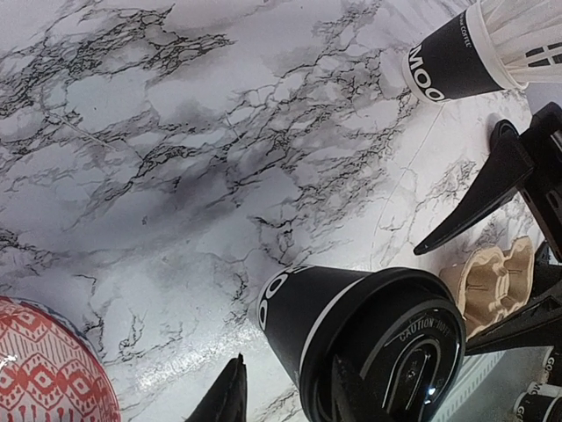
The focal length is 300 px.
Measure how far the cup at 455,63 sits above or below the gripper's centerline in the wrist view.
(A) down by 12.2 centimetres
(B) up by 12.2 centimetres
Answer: (B) up by 12.2 centimetres
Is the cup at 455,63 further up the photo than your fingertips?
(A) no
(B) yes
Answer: (B) yes
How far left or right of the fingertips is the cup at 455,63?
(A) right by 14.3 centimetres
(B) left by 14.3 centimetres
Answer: (A) right by 14.3 centimetres
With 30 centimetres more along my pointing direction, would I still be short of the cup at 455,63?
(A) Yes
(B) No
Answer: (B) No
